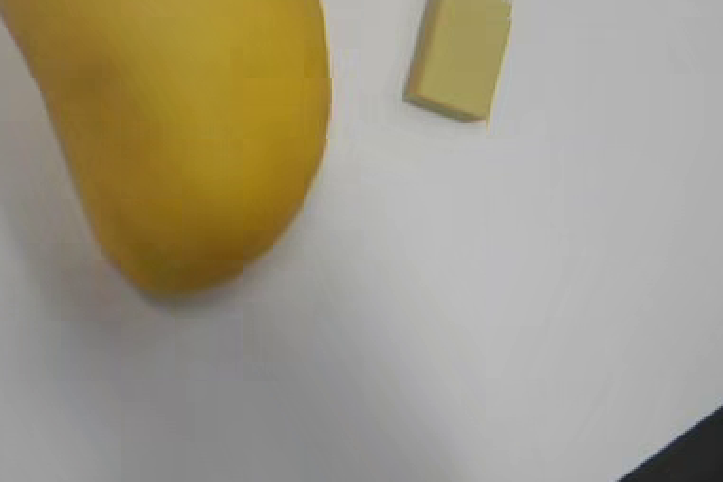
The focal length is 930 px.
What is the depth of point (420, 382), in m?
0.251
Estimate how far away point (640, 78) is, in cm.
27.3
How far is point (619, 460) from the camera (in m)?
0.277
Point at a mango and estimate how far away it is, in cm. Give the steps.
Location: (160, 86)
Edge pixels: (46, 103), (326, 43)
Size in pixels = √((326 - 46)² + (103 - 43)²) = 286 px
True size ≈ 5.8 cm
Depth = focal length × true size / size in pixels = 930 × 5.8 / 286 = 18.9 cm
